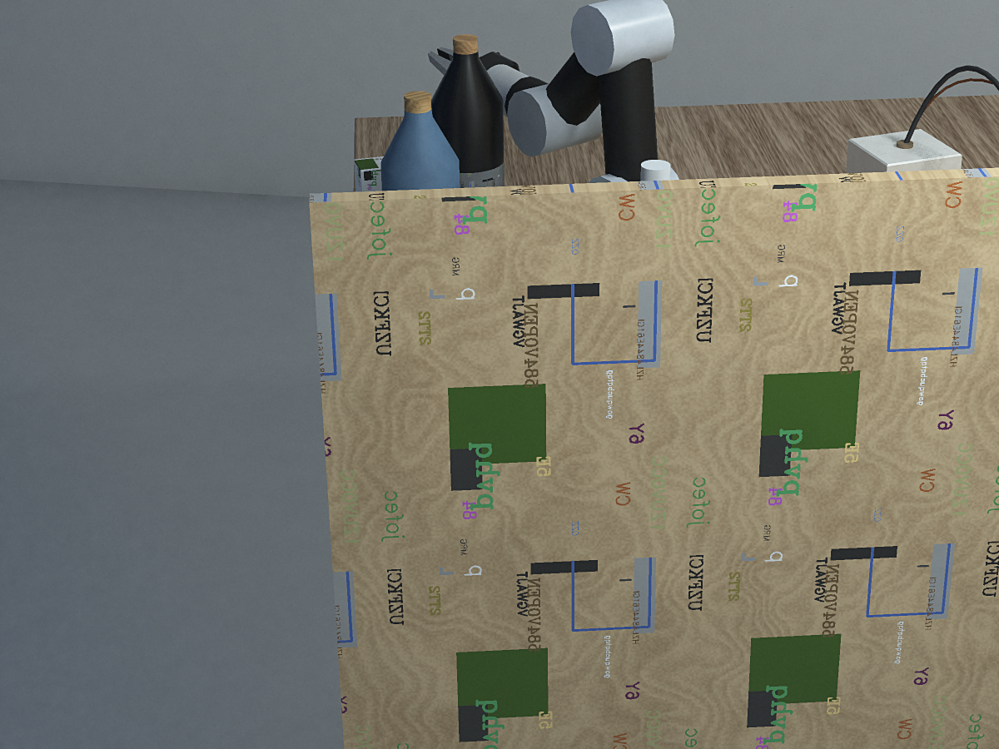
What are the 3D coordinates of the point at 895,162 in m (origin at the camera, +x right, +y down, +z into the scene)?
(0.505, -0.270, 2.534)

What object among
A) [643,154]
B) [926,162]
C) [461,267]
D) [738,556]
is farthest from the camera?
[926,162]

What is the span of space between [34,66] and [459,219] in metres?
3.41

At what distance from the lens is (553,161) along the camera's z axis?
2883 millimetres

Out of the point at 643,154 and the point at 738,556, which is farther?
the point at 643,154

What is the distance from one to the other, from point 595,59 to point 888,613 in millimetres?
804

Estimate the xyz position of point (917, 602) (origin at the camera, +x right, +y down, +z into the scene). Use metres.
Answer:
(0.390, 0.213, 1.852)

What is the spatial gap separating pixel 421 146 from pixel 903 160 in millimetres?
696

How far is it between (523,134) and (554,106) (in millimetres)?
62

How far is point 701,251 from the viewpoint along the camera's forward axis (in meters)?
1.68

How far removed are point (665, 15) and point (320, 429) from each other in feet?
5.29

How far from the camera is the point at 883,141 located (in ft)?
8.54

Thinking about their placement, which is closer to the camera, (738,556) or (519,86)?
(738,556)

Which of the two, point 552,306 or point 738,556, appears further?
point 738,556

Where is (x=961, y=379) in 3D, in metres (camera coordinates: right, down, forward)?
(0.407, 0.005, 1.749)

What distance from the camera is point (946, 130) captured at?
117.12 inches

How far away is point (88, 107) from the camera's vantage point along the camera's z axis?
4844 millimetres

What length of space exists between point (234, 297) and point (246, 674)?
141.9 centimetres

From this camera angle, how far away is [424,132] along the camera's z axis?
86.40 inches

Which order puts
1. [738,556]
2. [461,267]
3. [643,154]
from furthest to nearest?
[643,154]
[738,556]
[461,267]

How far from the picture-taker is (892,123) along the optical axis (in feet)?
9.86

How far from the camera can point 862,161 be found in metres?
2.59

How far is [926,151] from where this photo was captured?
2.57 m
